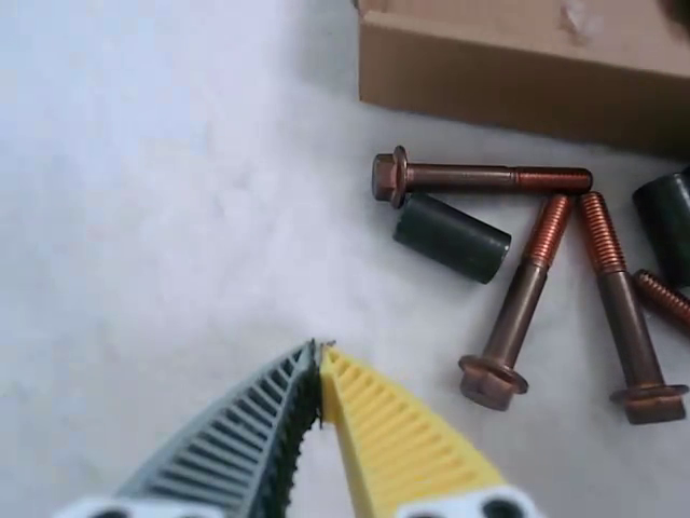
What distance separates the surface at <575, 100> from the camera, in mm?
160 millimeters
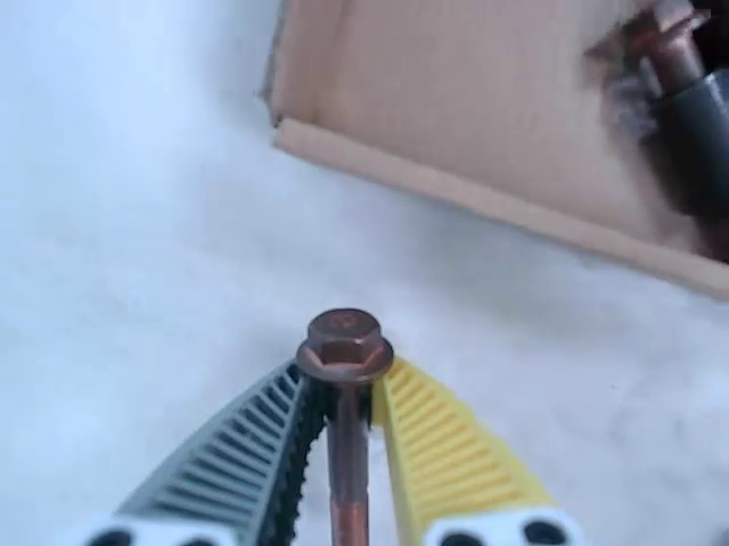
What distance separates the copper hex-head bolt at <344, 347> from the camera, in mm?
115 millimeters
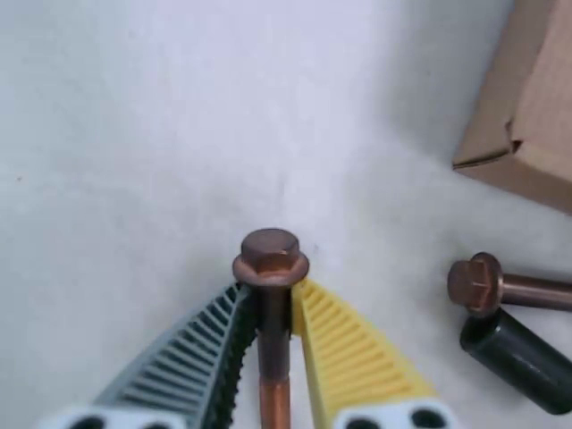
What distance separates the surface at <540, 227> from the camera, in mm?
144 millimeters
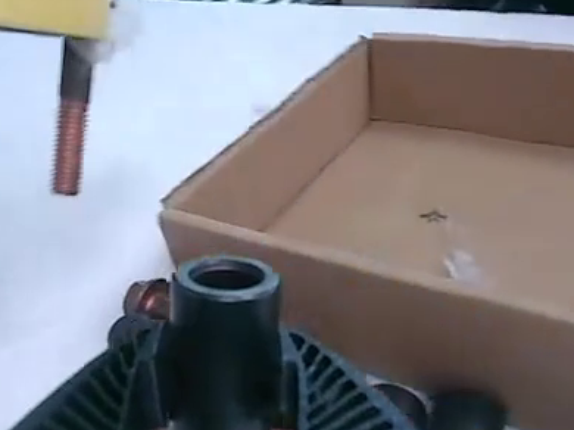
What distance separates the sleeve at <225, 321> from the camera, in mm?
111 millimeters
